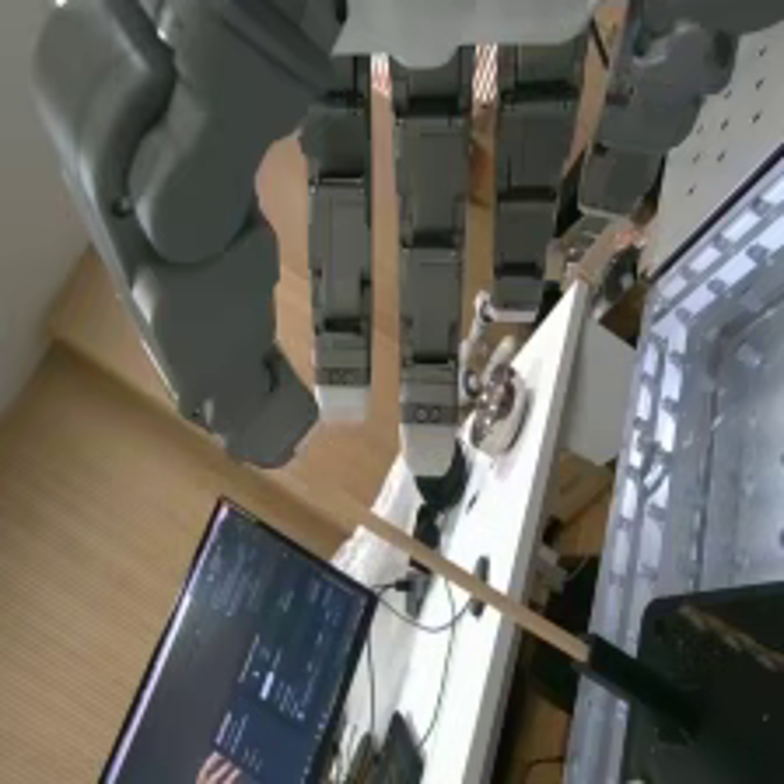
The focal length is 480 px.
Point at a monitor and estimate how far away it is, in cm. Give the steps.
Pixel: (250, 677)
Opposite edges: (163, 640), (337, 714)
Size in pixels = √((337 − 163)² + (714 − 640)²) = 189 px
Physical size ≈ 32.1 cm
Distance from the camera = focal length × physical size / size in pixels = 480 × 32.1 / 189 = 81.5 cm
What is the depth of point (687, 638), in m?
0.19
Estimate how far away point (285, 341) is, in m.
2.70
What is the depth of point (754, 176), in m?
0.27
